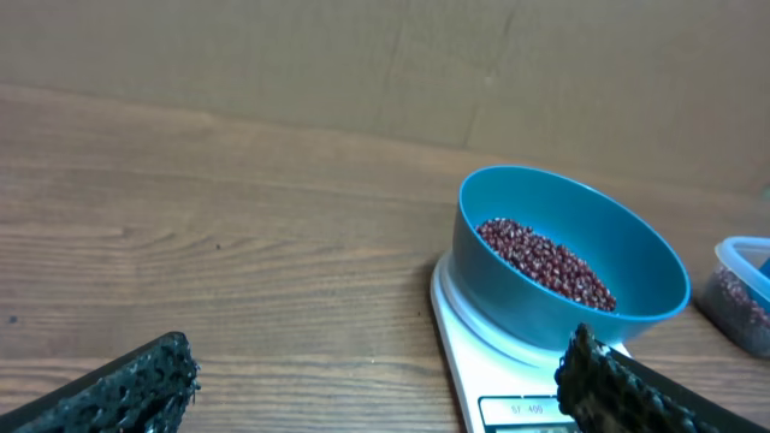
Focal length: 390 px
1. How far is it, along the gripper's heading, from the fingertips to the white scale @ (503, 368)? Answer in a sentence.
That'd be 12.5 cm.
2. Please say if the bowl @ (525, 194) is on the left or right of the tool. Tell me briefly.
Hmm, right.
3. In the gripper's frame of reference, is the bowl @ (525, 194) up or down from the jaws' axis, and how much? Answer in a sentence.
Shift 6.6 cm down.
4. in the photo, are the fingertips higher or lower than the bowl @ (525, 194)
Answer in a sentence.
In the photo, the fingertips appear lower than the bowl @ (525, 194).
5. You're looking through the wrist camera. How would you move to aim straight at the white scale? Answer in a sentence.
Slide 8.1 cm right and 14.0 cm down.
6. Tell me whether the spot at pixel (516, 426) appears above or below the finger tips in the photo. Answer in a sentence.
In the photo, the spot at pixel (516, 426) is below the finger tips.
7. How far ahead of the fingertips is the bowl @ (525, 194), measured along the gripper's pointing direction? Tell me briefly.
Approx. 26.0 cm.
